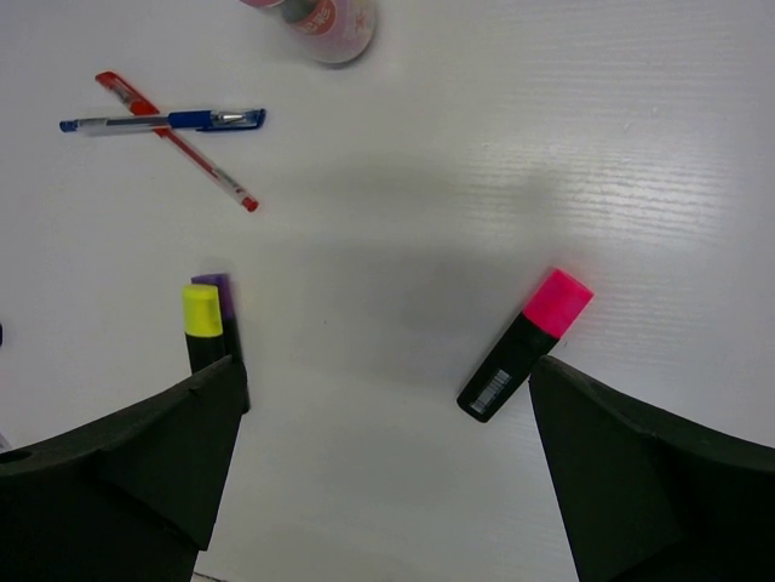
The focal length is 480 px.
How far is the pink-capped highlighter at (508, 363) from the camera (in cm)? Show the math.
Real size ≈ 10.3 cm
Edge pixels: (470, 413), (575, 280)
Apparent size = sqrt((575 - 470)^2 + (413 - 280)^2) = 169 px
Depth = focal length * real size / apparent size = 480 * 10.3 / 169 = 29.3 cm
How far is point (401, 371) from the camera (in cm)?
31.8
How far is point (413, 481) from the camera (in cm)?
33.2
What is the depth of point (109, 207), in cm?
35.8
